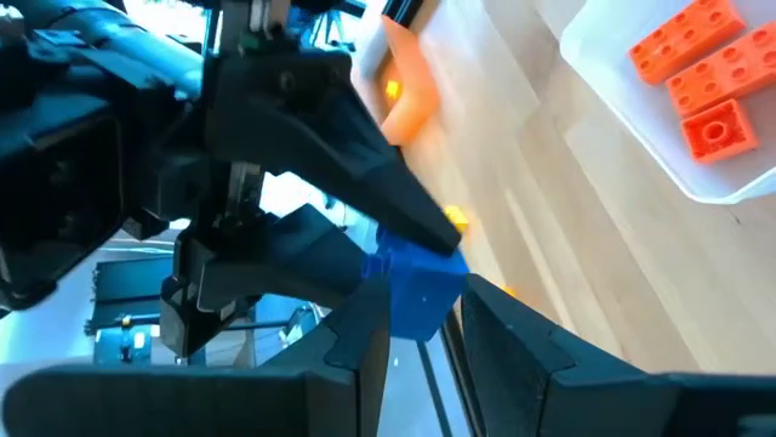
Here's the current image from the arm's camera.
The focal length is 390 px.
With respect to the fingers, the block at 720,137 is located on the right.
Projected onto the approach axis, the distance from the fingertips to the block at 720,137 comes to 17 centimeters.
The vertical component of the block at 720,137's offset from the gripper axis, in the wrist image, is 2 centimeters up.
